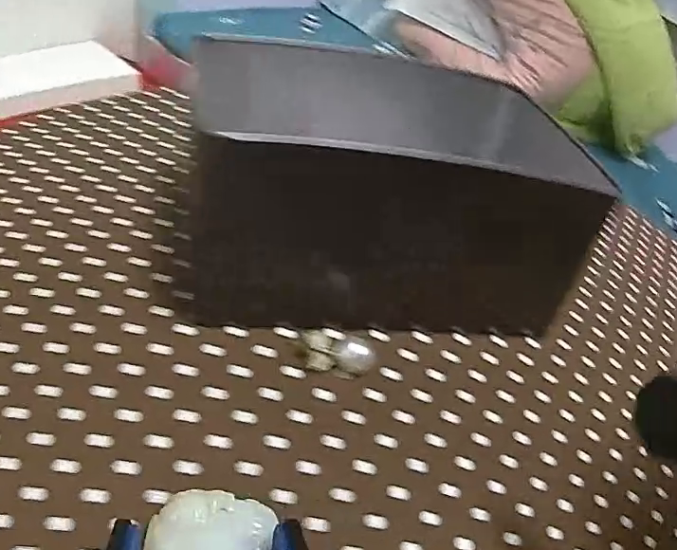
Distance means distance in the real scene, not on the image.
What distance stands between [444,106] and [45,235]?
0.174 m

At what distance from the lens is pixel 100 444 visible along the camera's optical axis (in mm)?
136

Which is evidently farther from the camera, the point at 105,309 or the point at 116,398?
the point at 105,309

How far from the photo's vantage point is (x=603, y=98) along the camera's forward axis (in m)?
1.202

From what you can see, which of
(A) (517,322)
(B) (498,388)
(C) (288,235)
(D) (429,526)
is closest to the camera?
(D) (429,526)

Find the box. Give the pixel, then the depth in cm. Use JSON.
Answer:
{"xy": [376, 236], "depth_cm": 17.2}

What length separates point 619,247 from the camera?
0.297 metres

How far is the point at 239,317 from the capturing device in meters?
0.179

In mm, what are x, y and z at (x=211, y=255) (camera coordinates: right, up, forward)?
(-36, 6, 164)

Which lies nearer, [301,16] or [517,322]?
[517,322]

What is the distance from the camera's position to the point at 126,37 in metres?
1.347

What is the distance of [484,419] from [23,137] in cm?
24.1

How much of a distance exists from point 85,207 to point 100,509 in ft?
0.435

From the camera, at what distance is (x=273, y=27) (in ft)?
4.513

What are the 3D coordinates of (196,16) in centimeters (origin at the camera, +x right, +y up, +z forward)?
(-32.1, 67.5, 136.2)

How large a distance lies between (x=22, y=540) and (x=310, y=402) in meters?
0.087

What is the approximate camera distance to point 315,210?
0.161 metres

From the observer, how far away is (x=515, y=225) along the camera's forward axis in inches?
7.07
